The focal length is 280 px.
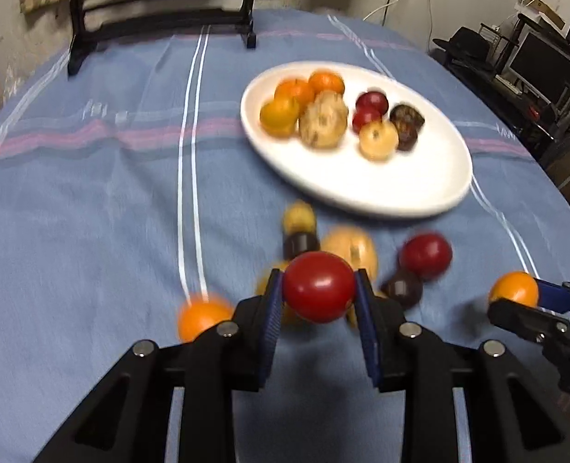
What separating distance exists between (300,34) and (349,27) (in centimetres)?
15.3

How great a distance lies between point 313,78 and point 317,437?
13.39 inches

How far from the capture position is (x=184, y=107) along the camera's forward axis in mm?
290

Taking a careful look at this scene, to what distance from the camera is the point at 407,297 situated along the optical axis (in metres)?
0.18

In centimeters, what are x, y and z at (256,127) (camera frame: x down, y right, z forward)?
(-9.5, -2.8, 24.7)

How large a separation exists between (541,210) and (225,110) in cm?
43.1

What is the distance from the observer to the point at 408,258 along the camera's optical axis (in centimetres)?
19.1

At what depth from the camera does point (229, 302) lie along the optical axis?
17.8 centimetres

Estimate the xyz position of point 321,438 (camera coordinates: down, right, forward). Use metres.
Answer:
(0.125, 0.017, 0.135)

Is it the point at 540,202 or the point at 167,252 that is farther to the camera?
the point at 540,202

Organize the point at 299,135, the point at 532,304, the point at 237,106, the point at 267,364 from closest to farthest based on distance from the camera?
the point at 267,364
the point at 532,304
the point at 299,135
the point at 237,106

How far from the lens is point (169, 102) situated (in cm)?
29.5

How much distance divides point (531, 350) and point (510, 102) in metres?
1.04

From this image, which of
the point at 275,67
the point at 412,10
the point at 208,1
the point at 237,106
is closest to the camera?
the point at 237,106

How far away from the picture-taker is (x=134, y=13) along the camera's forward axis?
752 millimetres

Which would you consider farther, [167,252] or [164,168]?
[164,168]

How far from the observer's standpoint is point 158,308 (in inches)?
6.68

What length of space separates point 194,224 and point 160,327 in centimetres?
8.3

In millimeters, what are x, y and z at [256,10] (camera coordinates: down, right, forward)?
(-538, -88, 541)

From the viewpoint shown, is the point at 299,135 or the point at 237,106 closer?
the point at 299,135

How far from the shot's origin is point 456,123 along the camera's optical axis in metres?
0.34

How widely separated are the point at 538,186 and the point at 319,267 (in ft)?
1.36

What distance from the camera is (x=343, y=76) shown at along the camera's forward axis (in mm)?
337
